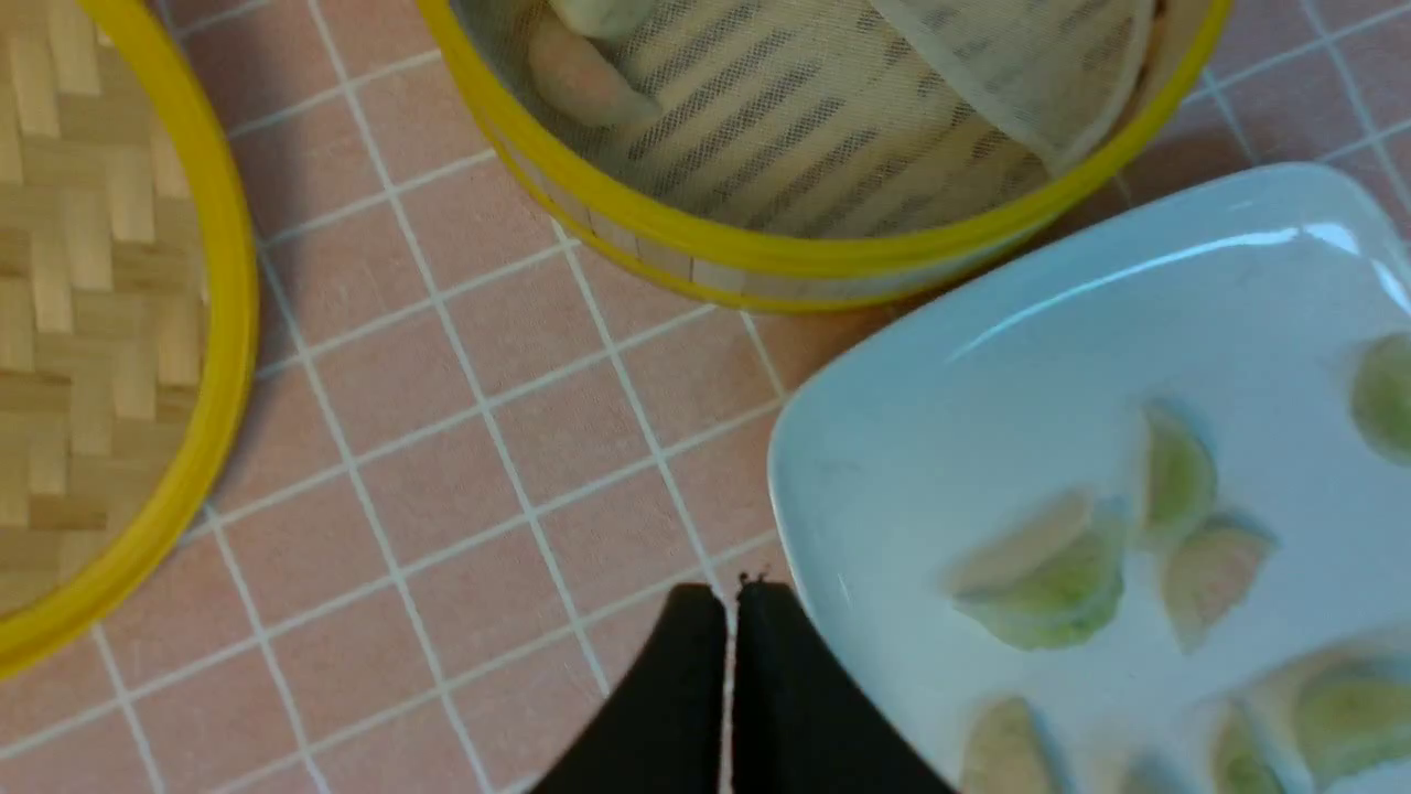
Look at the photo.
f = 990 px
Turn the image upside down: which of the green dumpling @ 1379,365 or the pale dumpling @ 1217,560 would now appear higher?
the pale dumpling
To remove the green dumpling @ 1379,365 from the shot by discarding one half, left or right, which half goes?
right
